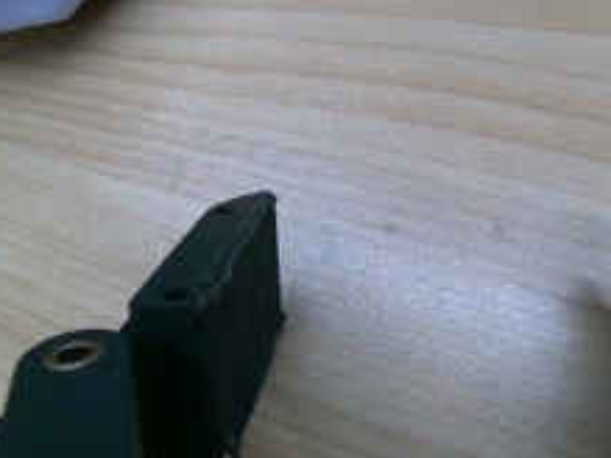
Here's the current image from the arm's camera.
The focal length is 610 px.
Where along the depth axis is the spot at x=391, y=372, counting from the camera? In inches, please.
4.0 in
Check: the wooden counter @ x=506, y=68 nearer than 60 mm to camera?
no
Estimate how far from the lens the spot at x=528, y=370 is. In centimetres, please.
9.8 cm
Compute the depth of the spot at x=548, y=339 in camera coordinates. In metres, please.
0.100 m
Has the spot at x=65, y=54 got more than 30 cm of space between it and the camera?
no
